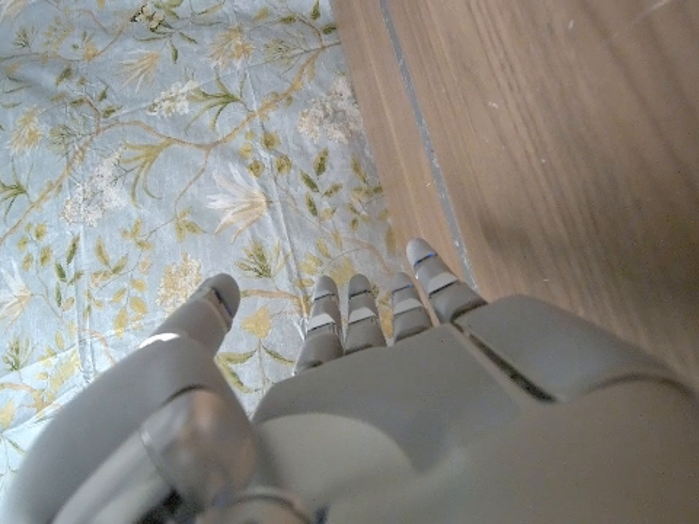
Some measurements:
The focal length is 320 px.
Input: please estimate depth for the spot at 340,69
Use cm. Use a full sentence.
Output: The distance between the lens and the spot at 340,69 is 58.8 cm.
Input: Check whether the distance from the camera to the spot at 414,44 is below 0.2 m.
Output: no
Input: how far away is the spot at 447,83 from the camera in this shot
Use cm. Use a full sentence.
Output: The depth of the spot at 447,83 is 21.8 cm.
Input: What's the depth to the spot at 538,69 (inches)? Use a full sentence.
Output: The camera sees the spot at 538,69 at a depth of 5.5 in.
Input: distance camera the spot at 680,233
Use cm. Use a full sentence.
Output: The camera sees the spot at 680,233 at a depth of 10.2 cm.
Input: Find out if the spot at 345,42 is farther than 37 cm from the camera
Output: yes
